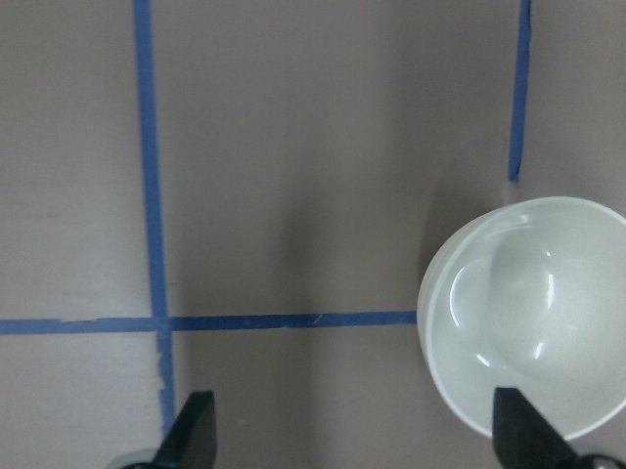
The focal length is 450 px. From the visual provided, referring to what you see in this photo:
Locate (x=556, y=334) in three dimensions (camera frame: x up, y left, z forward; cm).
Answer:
(-7.0, -17.2, 32.3)

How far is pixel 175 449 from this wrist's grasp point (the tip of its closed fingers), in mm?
67

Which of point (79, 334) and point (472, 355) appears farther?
point (472, 355)

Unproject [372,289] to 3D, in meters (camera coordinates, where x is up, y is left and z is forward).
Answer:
(-0.037, -0.039, 0.316)

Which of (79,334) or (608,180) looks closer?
(79,334)

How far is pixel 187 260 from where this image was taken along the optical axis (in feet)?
0.971

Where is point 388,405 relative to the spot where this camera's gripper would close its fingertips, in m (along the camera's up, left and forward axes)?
(-0.067, -0.041, 0.171)

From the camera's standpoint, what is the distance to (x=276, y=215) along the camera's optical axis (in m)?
0.299

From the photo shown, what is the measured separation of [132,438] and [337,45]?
0.970ft

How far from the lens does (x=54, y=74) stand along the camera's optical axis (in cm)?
26.9

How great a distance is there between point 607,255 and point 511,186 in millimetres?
75

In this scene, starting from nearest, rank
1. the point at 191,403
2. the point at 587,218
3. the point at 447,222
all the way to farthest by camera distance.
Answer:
the point at 191,403
the point at 587,218
the point at 447,222

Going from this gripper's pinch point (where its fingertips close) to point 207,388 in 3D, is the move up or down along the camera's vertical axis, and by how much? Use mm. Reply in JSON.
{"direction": "down", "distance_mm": 47}

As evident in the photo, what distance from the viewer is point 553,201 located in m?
0.247

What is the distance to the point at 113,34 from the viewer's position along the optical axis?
0.269 metres

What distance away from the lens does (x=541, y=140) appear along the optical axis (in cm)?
31.6

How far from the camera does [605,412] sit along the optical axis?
0.906 ft

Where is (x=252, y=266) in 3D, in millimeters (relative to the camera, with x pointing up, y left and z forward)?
(-20, 42, 302)

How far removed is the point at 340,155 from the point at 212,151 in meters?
0.083

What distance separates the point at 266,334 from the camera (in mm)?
310

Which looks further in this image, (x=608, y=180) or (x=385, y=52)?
(x=608, y=180)

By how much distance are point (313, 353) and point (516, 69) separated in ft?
0.781

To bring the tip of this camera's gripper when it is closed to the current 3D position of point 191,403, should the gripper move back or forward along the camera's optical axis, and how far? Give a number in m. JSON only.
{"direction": "back", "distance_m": 0.023}

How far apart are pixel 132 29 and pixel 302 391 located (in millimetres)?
259

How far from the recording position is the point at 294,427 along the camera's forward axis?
1.064 ft

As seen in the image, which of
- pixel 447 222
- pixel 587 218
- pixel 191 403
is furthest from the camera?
pixel 447 222

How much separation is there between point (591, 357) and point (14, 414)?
0.385 metres
